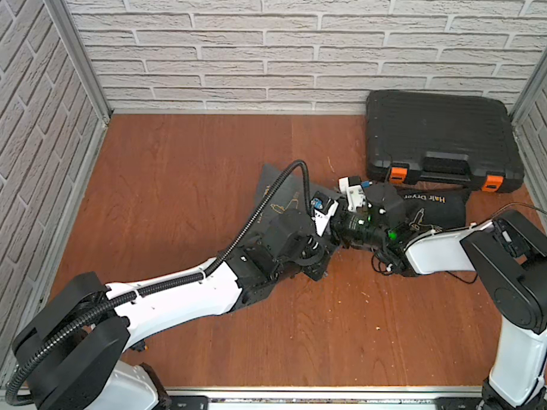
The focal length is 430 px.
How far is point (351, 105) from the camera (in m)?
1.241
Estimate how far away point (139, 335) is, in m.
0.476
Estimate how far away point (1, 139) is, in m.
0.816
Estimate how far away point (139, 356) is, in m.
0.829
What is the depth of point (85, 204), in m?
1.029
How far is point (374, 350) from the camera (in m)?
0.832
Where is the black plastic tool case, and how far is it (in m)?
(475, 131), 1.125 m
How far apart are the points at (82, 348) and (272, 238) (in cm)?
28.4
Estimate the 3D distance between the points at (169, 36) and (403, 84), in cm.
63.6
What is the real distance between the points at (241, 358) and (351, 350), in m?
0.212
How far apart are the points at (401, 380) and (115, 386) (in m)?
0.516
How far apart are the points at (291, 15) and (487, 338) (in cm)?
81.6
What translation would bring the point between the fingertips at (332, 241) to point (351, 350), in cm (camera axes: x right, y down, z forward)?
3.6, 21.0, -0.5
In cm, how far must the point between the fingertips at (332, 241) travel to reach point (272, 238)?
23.3
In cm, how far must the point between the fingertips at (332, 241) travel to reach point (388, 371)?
26.1
